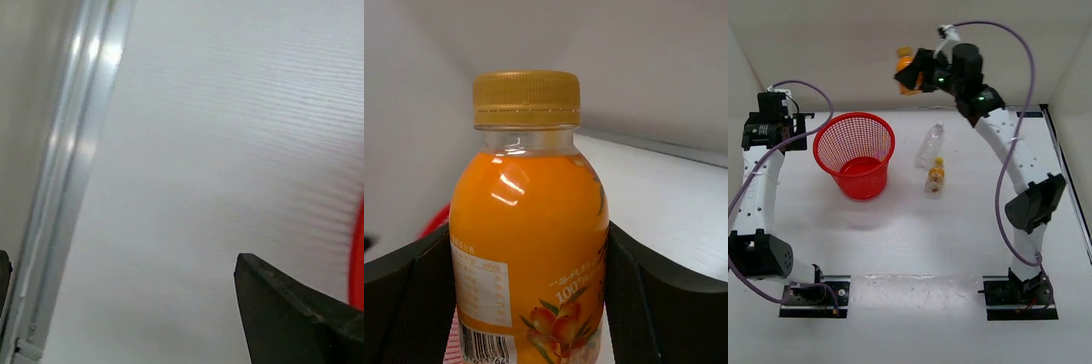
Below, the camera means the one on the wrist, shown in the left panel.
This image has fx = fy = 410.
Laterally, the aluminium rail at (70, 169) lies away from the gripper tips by 7.0 cm to the left.
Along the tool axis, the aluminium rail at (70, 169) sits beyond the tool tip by 25.9 cm.
